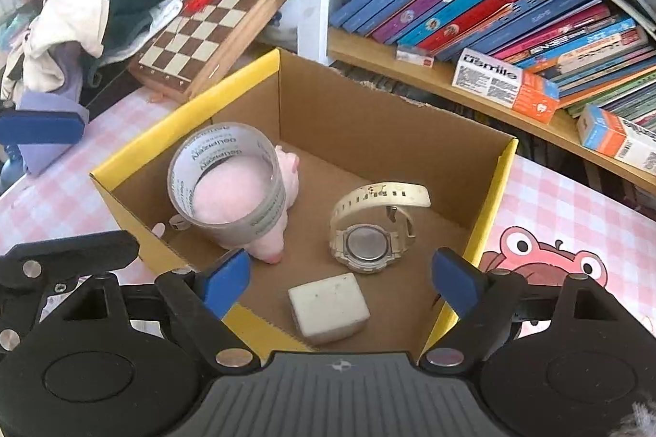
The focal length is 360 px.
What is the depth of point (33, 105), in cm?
35.0
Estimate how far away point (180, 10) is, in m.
0.48
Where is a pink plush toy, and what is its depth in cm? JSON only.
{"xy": [236, 194], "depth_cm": 26.4}
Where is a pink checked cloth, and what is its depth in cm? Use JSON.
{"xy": [591, 213], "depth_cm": 36.1}
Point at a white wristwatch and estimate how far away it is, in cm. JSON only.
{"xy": [367, 244], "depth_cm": 30.0}
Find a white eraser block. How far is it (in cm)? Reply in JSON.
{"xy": [330, 302], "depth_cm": 24.8}
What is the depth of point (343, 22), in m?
0.54
